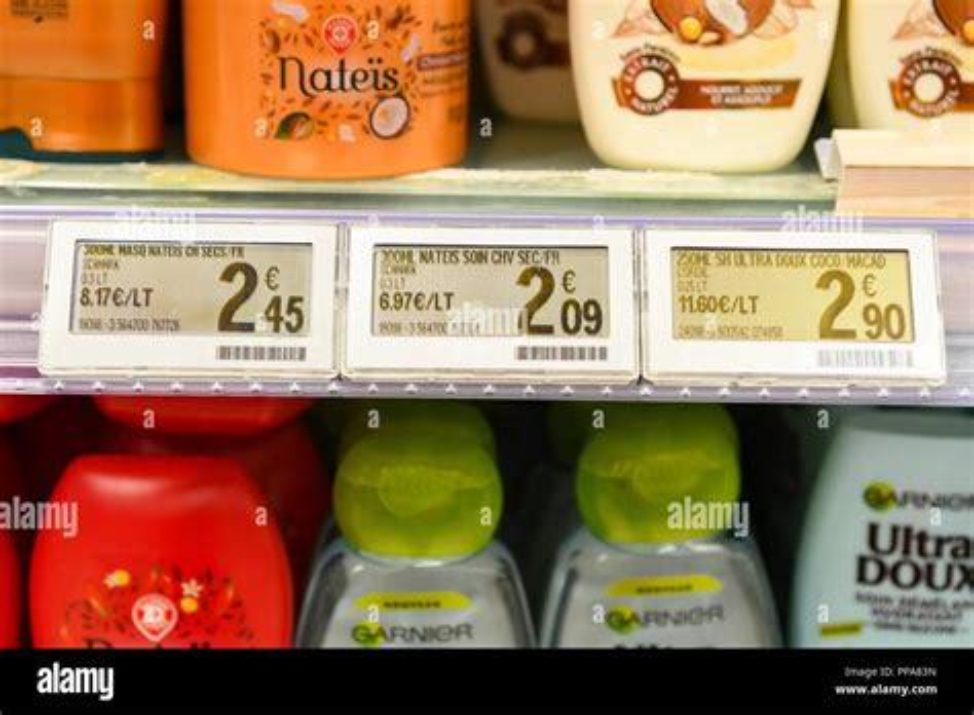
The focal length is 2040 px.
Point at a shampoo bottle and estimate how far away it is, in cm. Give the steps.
Location: (159, 557)
Edges: (33, 553), (286, 563)
Size in pixels = √((286 - 33)² + (563 - 553)²) = 253 px
True size ≈ 6.6 cm
Distance = focal length · true size / size in pixels = 2040 · 6.6 / 253 = 53.2 cm
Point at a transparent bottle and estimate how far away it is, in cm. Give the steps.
Location: (660, 539)
Edges: (656, 646), (666, 405)
Size in pixels = √((666 - 656)² + (646 - 405)²) = 241 px
True size ≈ 6.5 cm
Distance = focal length · true size / size in pixels = 2040 · 6.5 / 241 = 55.0 cm
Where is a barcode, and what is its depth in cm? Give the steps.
Location: (866, 358)
Edges: (818, 358), (911, 358)
Size in pixels = 911 - 818 = 93 px
True size ≈ 2.2 cm
Distance = focal length · true size / size in pixels = 2040 · 2.2 / 93 = 48.3 cm
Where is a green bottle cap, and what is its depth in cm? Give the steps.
Location: (418, 496)
Edges: (335, 492), (500, 502)
Size in pixels = √((500 - 335)² + (502 - 492)²) = 165 px
True size ≈ 4.4 cm
Distance = focal length · true size / size in pixels = 2040 · 4.4 / 165 = 54.4 cm
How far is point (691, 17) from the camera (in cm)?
52.1
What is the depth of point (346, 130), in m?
0.52
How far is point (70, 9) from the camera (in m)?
0.52
